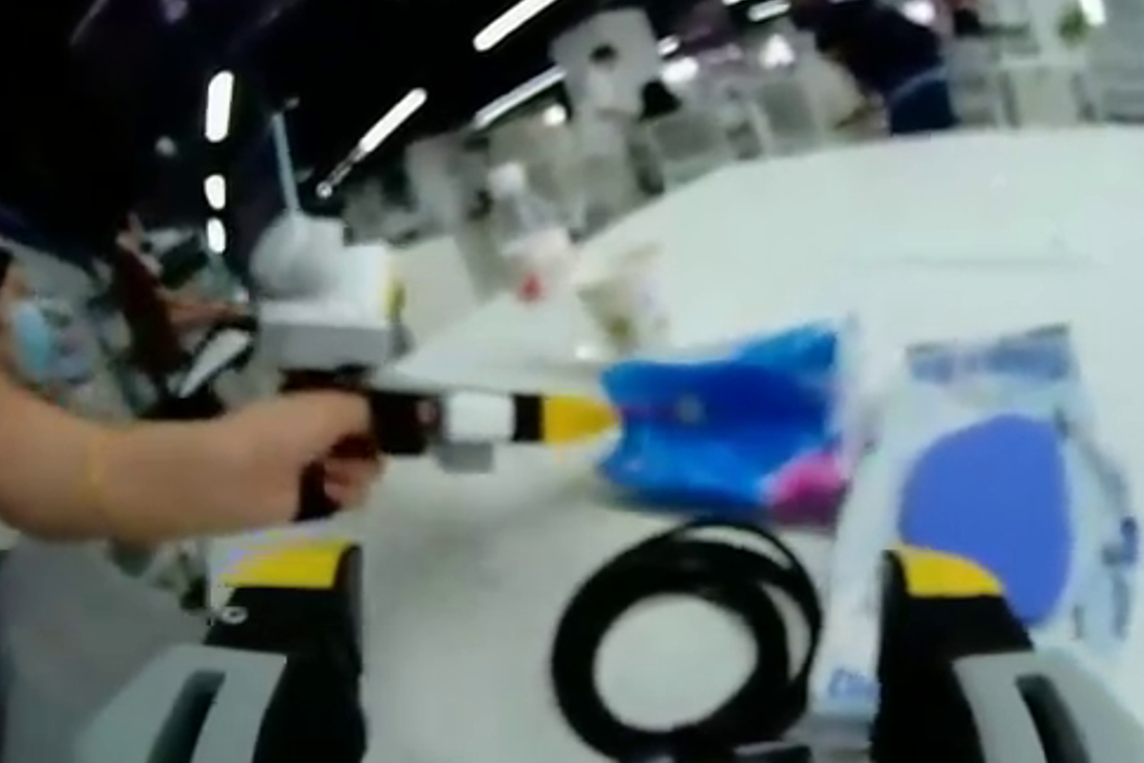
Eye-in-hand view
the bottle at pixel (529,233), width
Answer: 2.2 inches.
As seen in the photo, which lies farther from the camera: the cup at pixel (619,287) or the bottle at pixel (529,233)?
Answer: The bottle.
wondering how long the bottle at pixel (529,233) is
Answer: 4.4 inches.
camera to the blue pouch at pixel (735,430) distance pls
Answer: 9.2 inches.
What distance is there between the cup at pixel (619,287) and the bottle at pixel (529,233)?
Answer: 4.1 inches.
